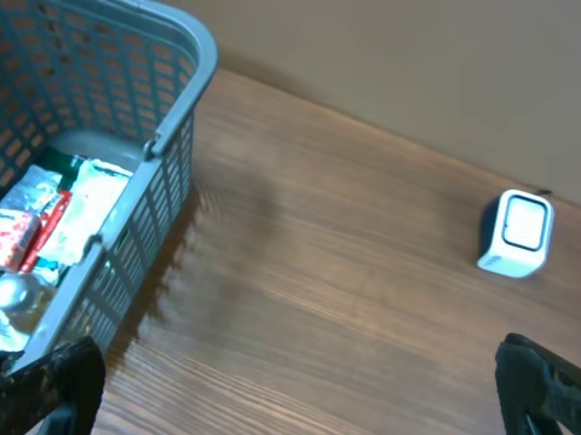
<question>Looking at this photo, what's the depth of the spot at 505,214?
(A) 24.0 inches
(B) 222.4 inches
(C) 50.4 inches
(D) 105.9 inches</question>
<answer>A</answer>
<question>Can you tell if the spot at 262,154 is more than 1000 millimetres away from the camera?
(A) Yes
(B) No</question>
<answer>B</answer>
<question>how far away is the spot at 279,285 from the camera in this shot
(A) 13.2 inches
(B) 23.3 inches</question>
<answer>B</answer>
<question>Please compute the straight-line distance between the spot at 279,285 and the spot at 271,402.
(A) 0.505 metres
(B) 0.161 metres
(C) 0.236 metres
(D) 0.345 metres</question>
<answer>B</answer>
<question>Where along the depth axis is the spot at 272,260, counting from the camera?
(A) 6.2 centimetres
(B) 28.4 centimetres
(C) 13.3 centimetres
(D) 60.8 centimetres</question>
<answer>D</answer>
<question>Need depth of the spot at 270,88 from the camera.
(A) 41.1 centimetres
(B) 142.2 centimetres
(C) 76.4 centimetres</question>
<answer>C</answer>
